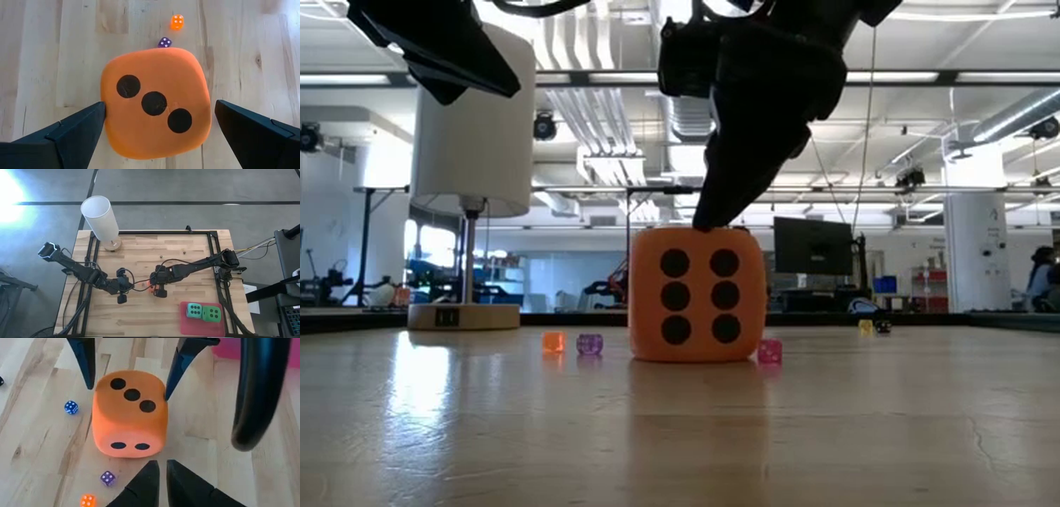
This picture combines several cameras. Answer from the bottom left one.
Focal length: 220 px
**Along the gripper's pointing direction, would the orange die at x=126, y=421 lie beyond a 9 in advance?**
nope

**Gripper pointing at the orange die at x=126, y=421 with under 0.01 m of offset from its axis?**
nope

